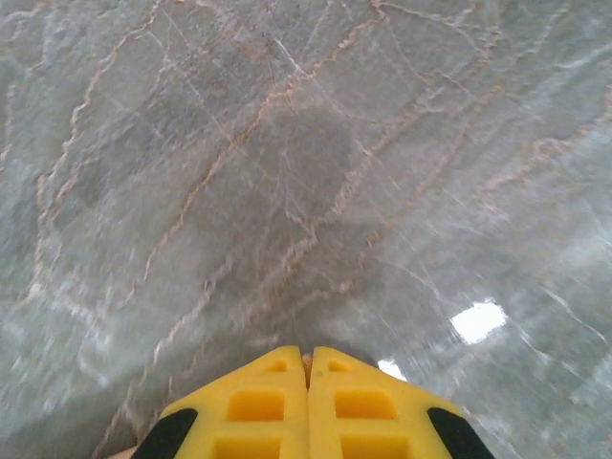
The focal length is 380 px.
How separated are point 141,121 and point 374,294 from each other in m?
0.079

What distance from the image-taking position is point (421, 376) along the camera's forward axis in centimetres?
11.4

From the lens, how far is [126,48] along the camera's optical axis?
0.093 meters

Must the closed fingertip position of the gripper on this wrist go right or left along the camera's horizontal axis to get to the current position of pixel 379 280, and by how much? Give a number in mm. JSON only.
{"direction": "right", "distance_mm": 20}

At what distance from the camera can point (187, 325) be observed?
108 mm

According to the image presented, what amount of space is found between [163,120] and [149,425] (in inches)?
3.56

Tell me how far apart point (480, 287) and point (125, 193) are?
0.104 metres

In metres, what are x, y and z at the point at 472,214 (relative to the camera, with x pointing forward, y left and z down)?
(0.105, -0.046, -0.003)

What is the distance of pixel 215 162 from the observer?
10.0cm

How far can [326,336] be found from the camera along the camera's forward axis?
0.362 feet

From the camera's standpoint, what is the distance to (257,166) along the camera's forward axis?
3.95 inches

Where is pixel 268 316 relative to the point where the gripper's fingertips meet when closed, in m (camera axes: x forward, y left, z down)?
(0.015, 0.012, -0.009)

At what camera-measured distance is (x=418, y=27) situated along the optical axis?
3.75 inches

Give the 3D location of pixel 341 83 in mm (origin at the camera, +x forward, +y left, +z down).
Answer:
(97, -8, -37)

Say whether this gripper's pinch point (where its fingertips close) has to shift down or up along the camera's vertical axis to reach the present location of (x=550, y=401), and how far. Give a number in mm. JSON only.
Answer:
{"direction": "down", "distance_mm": 21}

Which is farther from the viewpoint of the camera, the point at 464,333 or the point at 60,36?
the point at 464,333

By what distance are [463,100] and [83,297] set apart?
118mm

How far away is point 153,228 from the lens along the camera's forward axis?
102mm

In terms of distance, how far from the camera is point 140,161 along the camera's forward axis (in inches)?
3.89

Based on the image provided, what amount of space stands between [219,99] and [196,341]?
68 mm

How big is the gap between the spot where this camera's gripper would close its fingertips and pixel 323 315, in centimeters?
1.9

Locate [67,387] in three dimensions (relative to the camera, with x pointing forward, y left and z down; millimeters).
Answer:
(110, 72, 48)

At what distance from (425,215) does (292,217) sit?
1.47 inches
